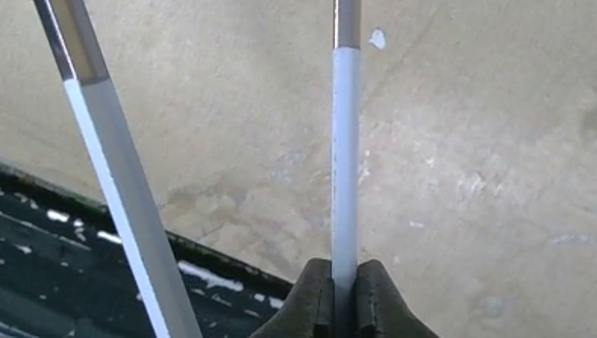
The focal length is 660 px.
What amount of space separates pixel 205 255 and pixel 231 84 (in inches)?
2.68

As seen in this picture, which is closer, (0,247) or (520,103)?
(520,103)

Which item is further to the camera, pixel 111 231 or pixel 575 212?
pixel 111 231

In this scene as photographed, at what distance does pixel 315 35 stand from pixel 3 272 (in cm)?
15.3

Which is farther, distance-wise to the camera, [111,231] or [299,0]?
[111,231]

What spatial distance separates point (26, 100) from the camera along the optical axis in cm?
23.7

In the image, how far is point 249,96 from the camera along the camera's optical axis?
0.225 meters

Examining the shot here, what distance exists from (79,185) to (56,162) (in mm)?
11

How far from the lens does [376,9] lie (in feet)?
0.683

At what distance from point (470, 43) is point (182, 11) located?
3.66 inches

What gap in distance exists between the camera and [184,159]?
0.237m

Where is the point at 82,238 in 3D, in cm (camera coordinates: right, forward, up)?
(-8.1, 25.2, -2.7)

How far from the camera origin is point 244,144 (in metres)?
0.231

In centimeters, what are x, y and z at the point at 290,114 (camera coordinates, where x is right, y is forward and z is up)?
(-0.2, 22.5, 1.8)

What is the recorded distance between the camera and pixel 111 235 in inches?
9.87

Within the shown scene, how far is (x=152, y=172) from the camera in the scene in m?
0.241

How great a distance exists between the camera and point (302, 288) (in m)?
0.121

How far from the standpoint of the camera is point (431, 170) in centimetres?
22.5

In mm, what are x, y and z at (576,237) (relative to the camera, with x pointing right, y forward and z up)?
(100, 226, -24)

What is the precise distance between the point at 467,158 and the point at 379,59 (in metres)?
0.045

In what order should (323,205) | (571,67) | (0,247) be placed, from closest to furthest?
(571,67), (323,205), (0,247)

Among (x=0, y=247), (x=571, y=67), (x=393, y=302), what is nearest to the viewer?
(x=393, y=302)

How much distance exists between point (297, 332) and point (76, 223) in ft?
0.570
